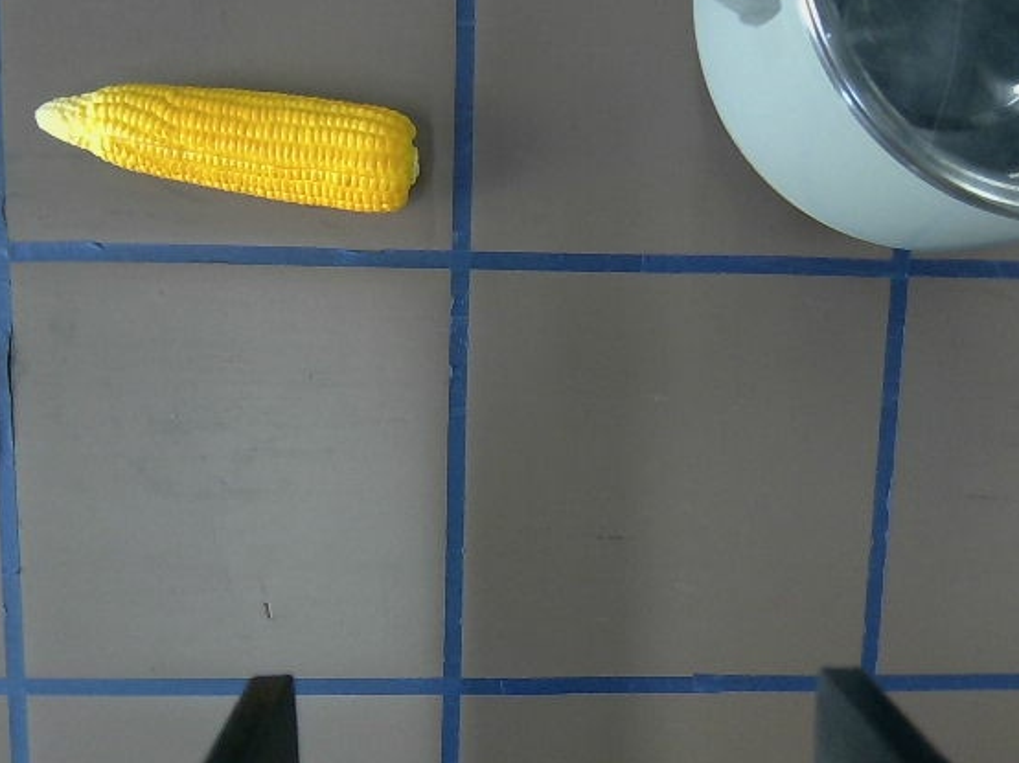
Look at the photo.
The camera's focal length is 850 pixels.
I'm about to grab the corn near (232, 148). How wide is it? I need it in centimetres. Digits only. 4.8
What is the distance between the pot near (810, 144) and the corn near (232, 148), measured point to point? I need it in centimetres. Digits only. 25.9
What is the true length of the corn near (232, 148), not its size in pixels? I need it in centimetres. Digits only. 18.6
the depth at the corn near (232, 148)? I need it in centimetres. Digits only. 39.7
